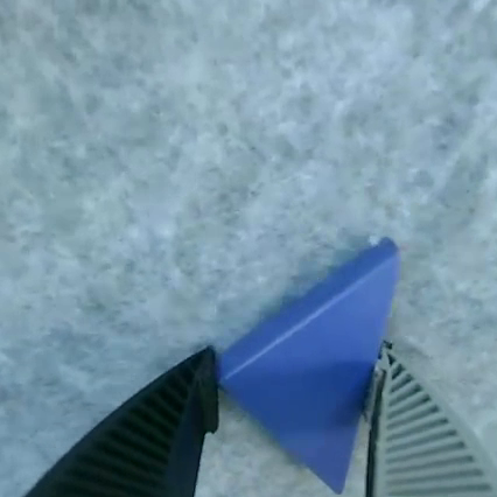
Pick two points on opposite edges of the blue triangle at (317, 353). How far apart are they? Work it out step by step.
Real size: about 2.7 cm
Endpoints: (247, 335), (372, 368)
Size in the image = sqrt((372 - 247)^2 + (368 - 335)^2) = 129 px
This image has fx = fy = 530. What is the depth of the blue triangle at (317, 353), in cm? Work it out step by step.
Depth = focal length * real size / size in the image = 530 * 2.7 / 129 = 11.1 cm
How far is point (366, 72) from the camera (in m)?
0.089
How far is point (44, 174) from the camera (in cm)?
9.1
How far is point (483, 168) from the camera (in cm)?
10.0
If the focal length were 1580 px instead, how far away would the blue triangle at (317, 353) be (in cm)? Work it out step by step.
Depth = focal length * real size / size in the image = 1580 * 2.7 / 129 = 33.1 cm
